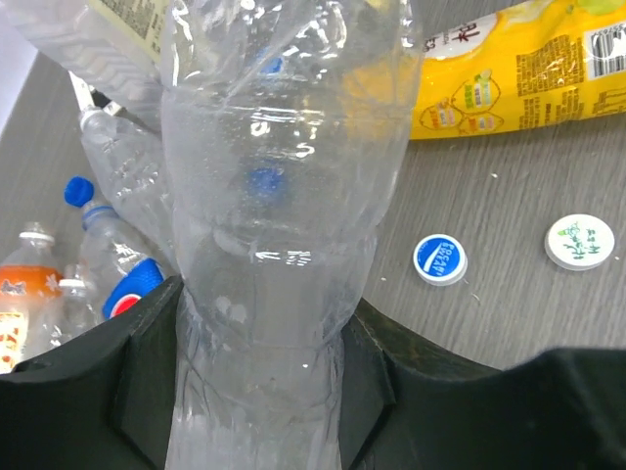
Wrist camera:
Q: From the camera's viewpoint, on which side of the blue-topped cap at pixel (x=78, y=193) is the blue-and-white bottle cap at pixel (x=441, y=259) located: left or right?
A: Right.
Q: If a fog effect that thickens with distance were added to this image, which of the blue-and-white bottle cap at pixel (x=441, y=259) or the blue-topped cap at pixel (x=78, y=193) would stay more clearly visible?
A: The blue-and-white bottle cap.
Q: In a mirror-image copy of this picture, where would the blue-and-white bottle cap at pixel (x=441, y=259) be relative to the blue-topped cap at pixel (x=78, y=193): right or left?
A: Left.
